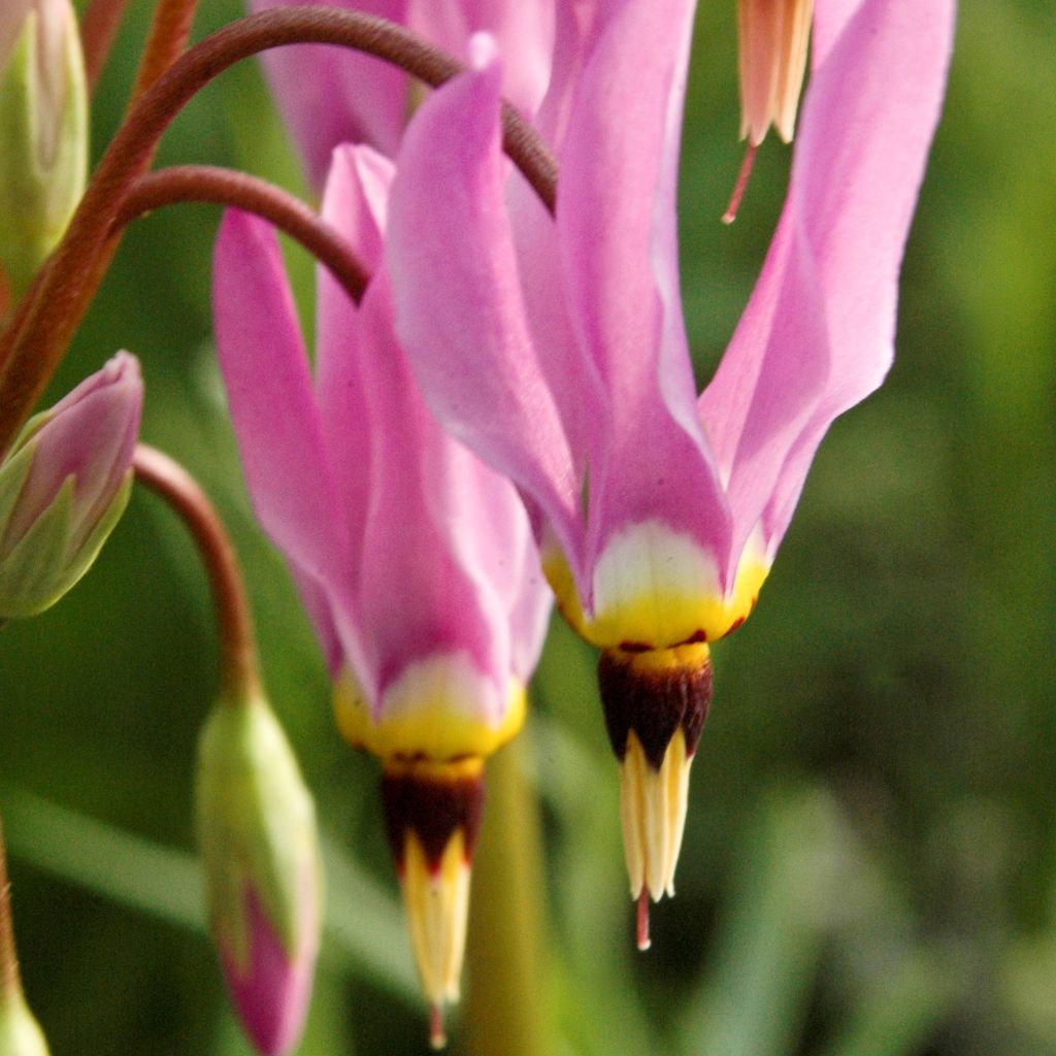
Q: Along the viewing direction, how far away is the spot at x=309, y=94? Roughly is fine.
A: Approximately 12 cm
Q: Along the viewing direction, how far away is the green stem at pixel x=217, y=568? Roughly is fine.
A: Approximately 11 cm
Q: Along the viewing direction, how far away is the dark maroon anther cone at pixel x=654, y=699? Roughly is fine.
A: Approximately 9 cm
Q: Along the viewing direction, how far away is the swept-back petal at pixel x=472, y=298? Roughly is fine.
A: Approximately 9 cm
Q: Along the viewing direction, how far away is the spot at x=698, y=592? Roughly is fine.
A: Approximately 9 cm
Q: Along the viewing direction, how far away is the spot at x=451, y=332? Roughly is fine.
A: Approximately 9 cm
